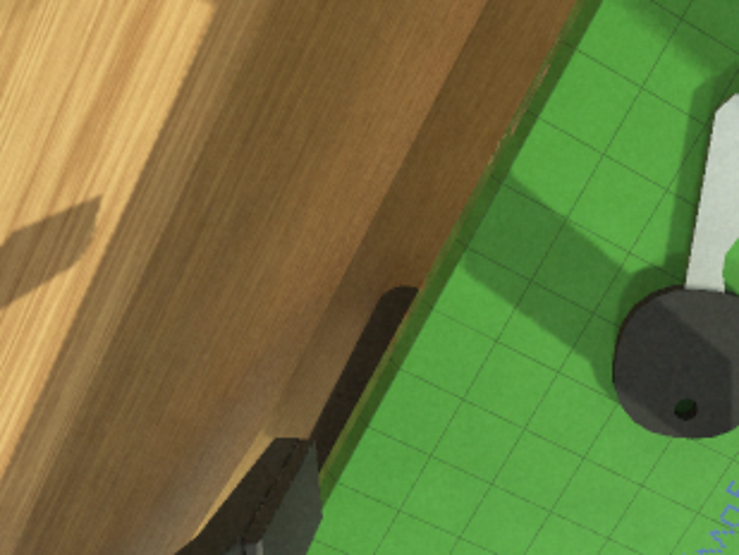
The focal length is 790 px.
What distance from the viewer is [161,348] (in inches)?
10.85

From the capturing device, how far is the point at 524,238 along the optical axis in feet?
0.406

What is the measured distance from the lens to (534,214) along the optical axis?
0.122 metres

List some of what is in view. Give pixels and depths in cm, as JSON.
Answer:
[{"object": "key", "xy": [697, 314], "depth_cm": 11.9}]

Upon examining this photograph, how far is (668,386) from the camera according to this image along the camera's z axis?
0.123 meters

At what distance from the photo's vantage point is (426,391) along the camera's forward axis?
5.26 inches
